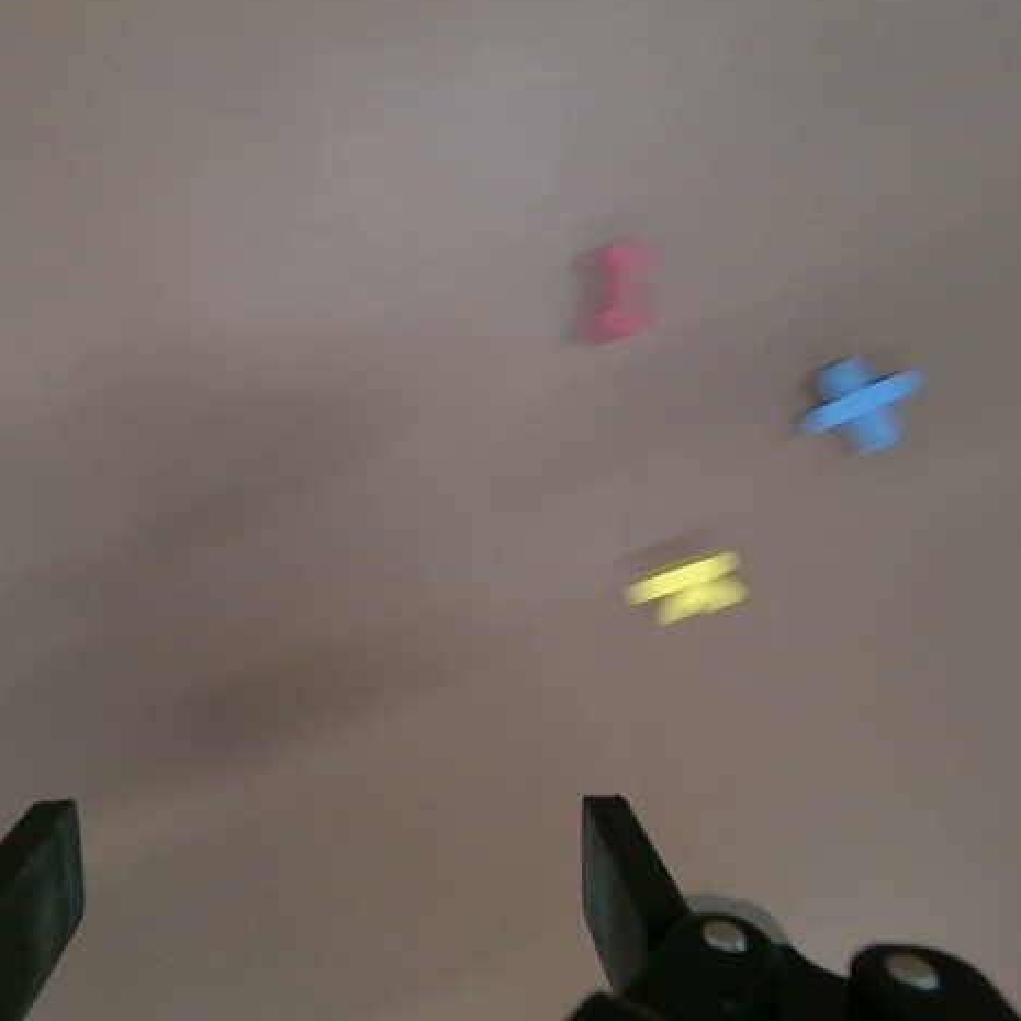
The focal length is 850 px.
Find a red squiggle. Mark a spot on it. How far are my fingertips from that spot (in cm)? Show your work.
Where the fingertips would meet: pixel (332, 806), depth ≈ 16.4 cm
Red squiggle: pixel (615, 290), depth ≈ 30.2 cm
Forward = object depth - fingertip depth = 30.2 - 16.4 = 13.8 cm
Right of the fingertips ≈ 9.2 cm
Down from the fingertips ≈ -13.3 cm
Total distance = sqrt(forward^2 + right^2 + down^2) = sqrt(13.8^2 + 9.2^2 + (-13.3)^2) = 21.3 cm
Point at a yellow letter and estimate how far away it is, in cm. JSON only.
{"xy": [690, 585], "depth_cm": 32.8}
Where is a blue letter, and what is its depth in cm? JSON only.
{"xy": [861, 398], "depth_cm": 31.3}
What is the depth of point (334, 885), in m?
0.352
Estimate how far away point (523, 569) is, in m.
0.326
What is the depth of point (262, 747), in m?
0.335
